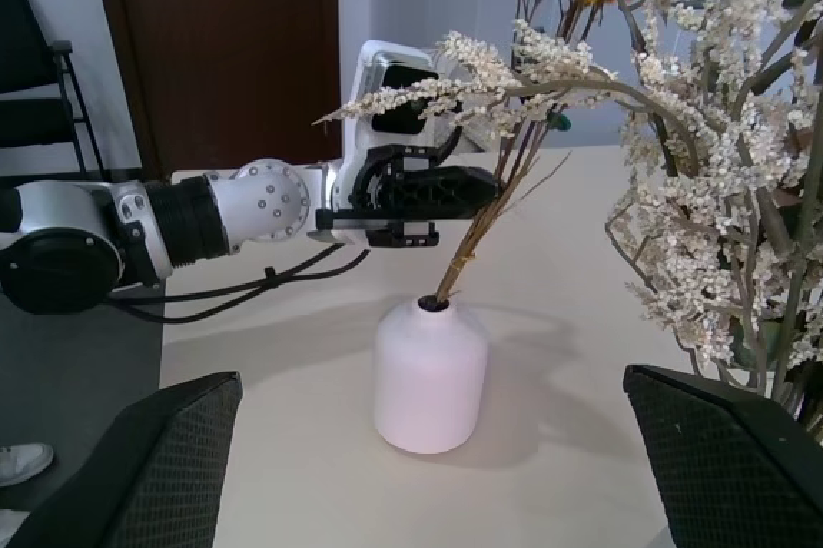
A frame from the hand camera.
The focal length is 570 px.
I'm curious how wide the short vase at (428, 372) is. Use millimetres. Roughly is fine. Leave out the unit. 70
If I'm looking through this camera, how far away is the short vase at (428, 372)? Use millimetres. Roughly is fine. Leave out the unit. 346
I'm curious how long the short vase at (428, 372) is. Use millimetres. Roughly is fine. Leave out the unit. 106
